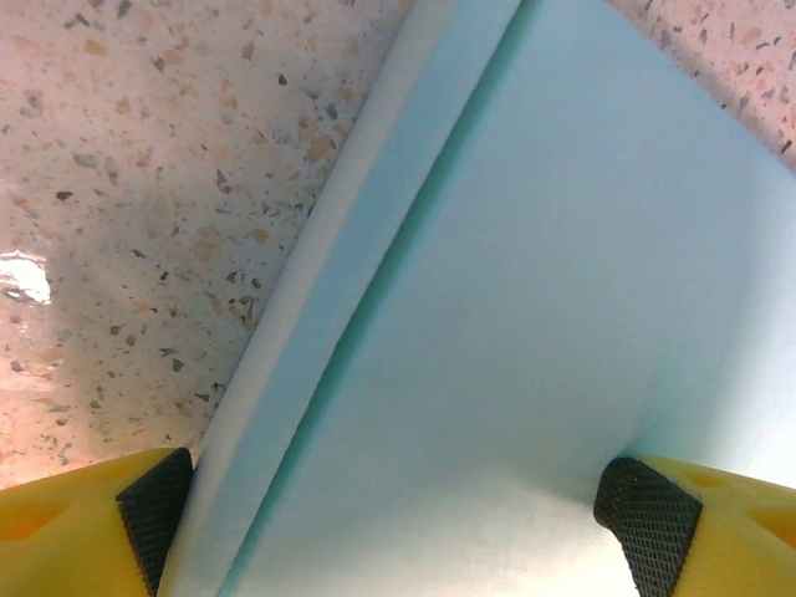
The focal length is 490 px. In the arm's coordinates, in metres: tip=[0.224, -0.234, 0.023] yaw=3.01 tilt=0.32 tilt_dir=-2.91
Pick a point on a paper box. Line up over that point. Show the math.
Paper box: at (535, 312)
Going straight down, the gripper lands at: (404, 475)
Error right in the picture ≈ 0.025 m
Error up in the picture ≈ 0.031 m
Picture right, in the arm's axes = (cos(yaw), sin(yaw)) = (cos(3.01), sin(3.01)) = (-0.991, 0.131)
Picture up, in the arm's axes = (-sin(yaw), cos(yaw)) = (-0.131, -0.991)
Move = error right × picture right + error up × picture up = 0.025 × (-0.991, 0.131) + 0.031 × (-0.131, -0.991) = (-0.029, -0.027) m
Target = tip + move = (0.224, -0.234) + (-0.029, -0.027) = (0.195, -0.261) m
Distance to move = √((-0.029)² + (-0.027)²) = 0.040 m
Already lined up (within 0.02 m)? 0.040 ≥ 0.02, so no
